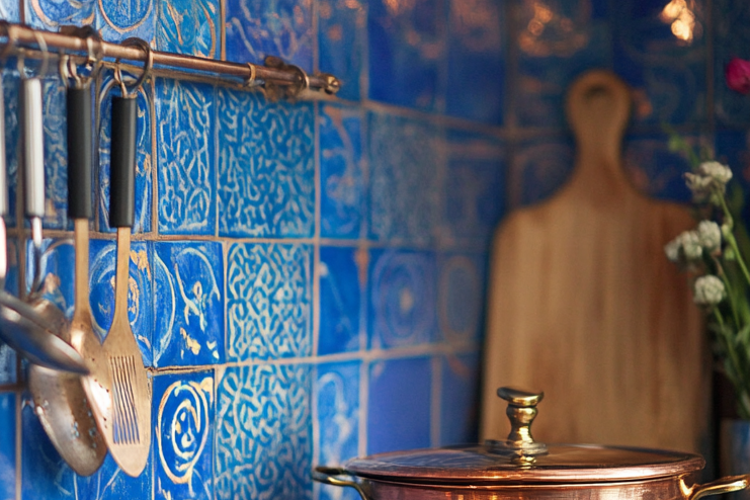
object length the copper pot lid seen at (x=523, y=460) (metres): 0.26
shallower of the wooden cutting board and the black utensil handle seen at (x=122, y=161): black utensil handle
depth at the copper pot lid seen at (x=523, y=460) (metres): 1.75
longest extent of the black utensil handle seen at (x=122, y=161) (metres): 0.09
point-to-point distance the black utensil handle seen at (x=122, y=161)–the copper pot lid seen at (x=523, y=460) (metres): 0.37
